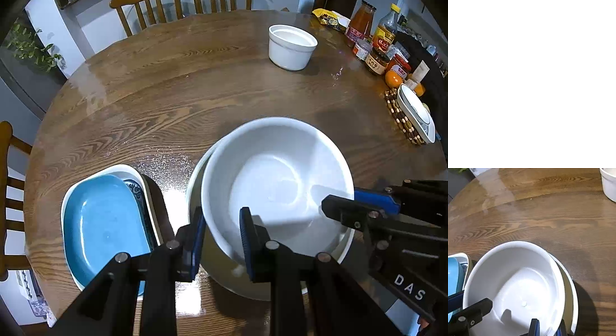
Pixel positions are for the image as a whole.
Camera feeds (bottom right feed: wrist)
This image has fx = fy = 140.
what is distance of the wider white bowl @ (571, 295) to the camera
~11 cm
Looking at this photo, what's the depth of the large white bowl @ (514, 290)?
~17 cm
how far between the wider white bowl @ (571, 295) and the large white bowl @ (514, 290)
~8 cm
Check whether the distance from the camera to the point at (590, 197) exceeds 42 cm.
no
